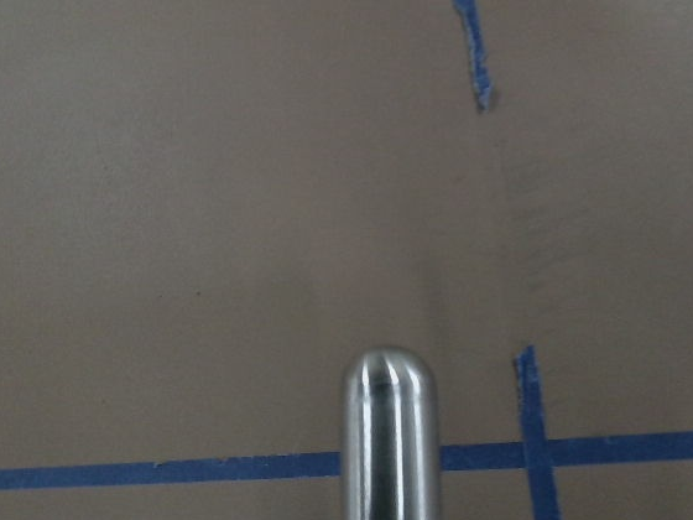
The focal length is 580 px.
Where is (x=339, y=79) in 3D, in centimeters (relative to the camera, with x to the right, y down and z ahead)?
(-0.3, -8.8, 28.2)

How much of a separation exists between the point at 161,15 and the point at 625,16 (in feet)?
0.780

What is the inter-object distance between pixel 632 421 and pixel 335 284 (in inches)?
5.15

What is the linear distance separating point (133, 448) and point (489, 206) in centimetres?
19.7

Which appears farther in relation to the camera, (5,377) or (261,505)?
(5,377)

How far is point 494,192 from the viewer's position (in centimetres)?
24.9

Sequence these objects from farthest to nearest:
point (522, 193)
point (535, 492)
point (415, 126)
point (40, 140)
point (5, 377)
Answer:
1. point (40, 140)
2. point (5, 377)
3. point (415, 126)
4. point (522, 193)
5. point (535, 492)

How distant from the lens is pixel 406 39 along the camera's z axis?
278 millimetres

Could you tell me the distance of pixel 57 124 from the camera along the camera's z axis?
326 millimetres

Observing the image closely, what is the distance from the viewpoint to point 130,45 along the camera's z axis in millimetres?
325

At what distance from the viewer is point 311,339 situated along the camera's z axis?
0.841 feet

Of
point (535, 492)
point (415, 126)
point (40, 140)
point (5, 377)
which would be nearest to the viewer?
point (535, 492)

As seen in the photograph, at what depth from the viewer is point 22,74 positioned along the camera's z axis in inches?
13.49

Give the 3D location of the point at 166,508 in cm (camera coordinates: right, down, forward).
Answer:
(-8.1, 11.2, 25.7)

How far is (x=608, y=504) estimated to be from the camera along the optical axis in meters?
0.210

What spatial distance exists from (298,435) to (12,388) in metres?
0.157

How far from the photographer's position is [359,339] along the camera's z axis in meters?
0.250

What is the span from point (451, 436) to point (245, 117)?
0.182 metres

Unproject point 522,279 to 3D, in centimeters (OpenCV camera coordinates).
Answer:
(7.3, 0.8, 23.7)

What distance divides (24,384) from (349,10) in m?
0.251

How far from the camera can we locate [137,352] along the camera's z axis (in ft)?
0.915

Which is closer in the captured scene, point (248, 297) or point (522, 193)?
point (522, 193)

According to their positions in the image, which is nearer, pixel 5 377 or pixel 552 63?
pixel 552 63
